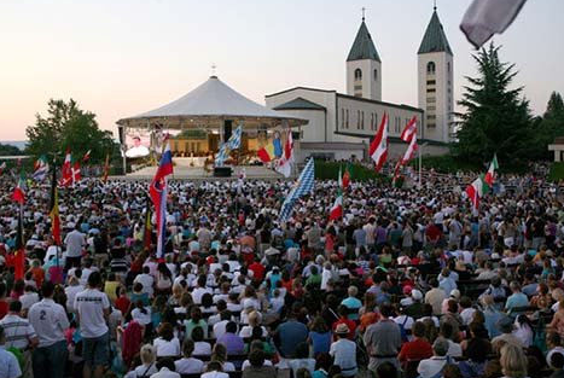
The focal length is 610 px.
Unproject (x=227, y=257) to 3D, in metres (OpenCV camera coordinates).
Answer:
(-0.96, 1.21, 10.84)

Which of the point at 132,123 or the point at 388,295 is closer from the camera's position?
the point at 388,295

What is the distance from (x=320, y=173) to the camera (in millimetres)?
42432

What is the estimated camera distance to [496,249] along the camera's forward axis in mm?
11718

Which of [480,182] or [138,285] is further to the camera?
[480,182]

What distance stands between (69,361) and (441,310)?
14.9 feet

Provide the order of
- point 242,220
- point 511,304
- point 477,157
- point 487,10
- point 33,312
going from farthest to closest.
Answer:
point 477,157 > point 242,220 > point 511,304 > point 33,312 > point 487,10

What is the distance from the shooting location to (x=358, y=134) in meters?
65.8

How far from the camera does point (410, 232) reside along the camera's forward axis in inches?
542

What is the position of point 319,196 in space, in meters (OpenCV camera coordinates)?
(1.42, 0.27, 23.31)

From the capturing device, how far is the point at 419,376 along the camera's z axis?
5773 millimetres

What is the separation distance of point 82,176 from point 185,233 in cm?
3384

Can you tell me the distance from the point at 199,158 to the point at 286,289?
4031 centimetres

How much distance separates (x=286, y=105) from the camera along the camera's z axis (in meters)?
61.6

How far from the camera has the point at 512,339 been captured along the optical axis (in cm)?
588

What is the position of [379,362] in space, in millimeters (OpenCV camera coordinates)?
(995, 1767, 6296)

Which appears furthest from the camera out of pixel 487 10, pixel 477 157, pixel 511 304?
pixel 477 157

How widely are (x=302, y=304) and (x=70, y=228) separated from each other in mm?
9203

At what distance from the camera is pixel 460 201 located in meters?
21.4

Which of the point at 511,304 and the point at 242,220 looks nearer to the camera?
the point at 511,304

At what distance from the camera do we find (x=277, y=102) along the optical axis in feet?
214

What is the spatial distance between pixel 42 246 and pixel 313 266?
594 cm

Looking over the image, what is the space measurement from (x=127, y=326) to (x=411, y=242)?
8.49 m
